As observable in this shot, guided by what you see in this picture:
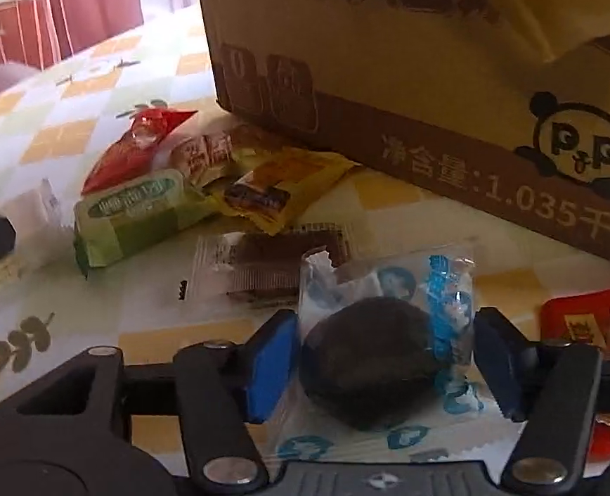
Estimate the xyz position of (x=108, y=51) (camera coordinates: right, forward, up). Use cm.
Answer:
(-22.1, 51.7, 20.6)

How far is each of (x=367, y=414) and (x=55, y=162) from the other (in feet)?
0.961

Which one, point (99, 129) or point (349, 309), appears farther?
point (99, 129)

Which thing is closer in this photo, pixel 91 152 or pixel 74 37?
pixel 91 152

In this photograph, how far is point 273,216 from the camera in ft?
0.764

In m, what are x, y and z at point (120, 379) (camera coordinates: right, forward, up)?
(-0.033, 0.086, -0.023)

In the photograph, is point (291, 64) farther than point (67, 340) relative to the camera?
Yes

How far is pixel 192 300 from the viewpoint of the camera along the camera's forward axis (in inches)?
8.33

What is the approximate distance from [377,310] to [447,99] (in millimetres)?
117

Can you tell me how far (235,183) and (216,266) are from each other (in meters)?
0.055

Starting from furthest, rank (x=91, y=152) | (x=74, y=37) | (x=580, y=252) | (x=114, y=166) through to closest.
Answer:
(x=74, y=37) → (x=91, y=152) → (x=114, y=166) → (x=580, y=252)

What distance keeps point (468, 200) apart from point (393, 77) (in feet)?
0.212

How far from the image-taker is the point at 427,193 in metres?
0.245

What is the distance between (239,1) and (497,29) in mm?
154

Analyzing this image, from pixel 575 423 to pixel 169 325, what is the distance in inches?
6.52

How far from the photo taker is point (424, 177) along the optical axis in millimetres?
240

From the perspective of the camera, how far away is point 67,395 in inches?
3.25

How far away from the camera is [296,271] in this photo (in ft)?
0.702

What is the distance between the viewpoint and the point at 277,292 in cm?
20.8

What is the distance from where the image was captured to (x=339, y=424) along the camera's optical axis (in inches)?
5.15

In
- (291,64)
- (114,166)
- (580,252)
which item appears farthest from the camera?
(114,166)

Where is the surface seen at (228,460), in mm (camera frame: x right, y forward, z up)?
(-11, 64, -27)

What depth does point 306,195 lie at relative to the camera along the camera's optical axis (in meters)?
0.245
